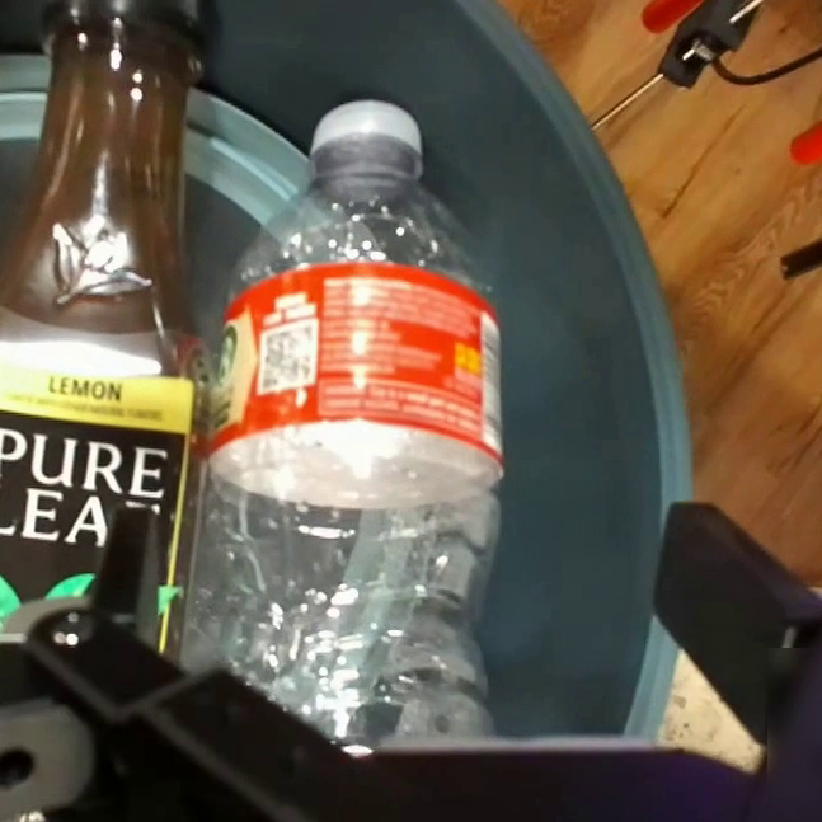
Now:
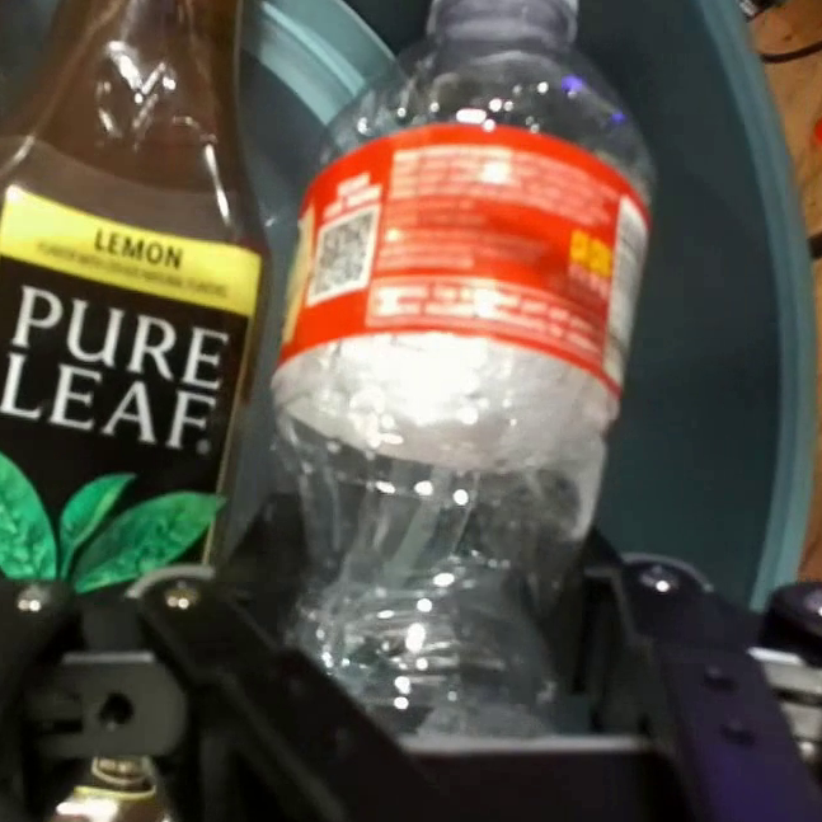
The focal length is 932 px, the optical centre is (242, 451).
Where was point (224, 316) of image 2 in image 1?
[162, 436]
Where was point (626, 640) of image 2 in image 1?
on the gripper
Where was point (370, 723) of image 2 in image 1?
on the gripper
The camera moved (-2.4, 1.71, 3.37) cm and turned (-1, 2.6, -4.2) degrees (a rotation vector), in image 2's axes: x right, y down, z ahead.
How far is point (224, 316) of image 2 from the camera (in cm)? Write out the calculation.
Match in image 1: (162, 436)
Lens distortion: small
Without the rotation = (162, 436) rotated by (1, -2.6, 4.2) degrees = (121, 412)
Shift in x = 121 − 224 = -103 px
Pixels from centre = 121 − 242 = -121 px
Depth = (focal length × move right − pixels from centre × move ahead) / shift = (932 × (-2.4) − (-121) × 3.37) / (-103) = (-2236.8 − (-407.77)) / (-103) = -1829.03 / (-103) = 17.8 cm
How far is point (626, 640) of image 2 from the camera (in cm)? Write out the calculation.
Match in image 1: it moves with the camera, so can't triangulate
Depth ≈ 11.5 cm
